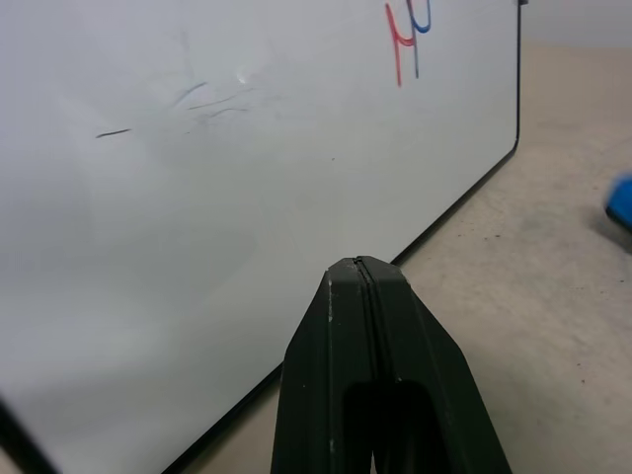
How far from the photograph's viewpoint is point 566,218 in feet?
0.650

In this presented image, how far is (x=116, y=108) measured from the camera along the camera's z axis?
0.286ft

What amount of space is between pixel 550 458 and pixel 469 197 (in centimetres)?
13.9

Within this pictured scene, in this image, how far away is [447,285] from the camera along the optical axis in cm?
16.8

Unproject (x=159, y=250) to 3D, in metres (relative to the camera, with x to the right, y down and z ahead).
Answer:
(-0.039, 0.003, 0.097)

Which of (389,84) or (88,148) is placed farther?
(389,84)

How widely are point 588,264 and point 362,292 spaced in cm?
15.1

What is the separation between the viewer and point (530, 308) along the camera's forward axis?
0.157 meters

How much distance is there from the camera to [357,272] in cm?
8.4

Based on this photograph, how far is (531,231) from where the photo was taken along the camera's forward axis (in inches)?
7.64

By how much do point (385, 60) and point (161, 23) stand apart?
0.268 feet

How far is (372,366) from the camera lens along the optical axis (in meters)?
0.060

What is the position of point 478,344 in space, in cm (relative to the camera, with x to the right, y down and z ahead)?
(6.1, 4.0, 14.6)

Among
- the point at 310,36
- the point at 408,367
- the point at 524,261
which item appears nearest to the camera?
the point at 408,367

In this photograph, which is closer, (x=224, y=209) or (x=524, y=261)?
(x=224, y=209)

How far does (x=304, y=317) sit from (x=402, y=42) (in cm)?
12.0

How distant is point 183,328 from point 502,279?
135mm

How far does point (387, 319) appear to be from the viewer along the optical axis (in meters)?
0.067

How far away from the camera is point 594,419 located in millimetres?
120

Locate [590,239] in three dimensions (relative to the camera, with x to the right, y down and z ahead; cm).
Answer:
(13.2, 0.0, 18.5)

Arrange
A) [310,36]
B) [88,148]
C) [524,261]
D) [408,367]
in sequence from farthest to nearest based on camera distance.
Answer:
[524,261] → [310,36] → [88,148] → [408,367]

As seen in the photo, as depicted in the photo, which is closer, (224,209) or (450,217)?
(224,209)

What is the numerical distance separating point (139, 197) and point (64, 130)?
0.020 meters
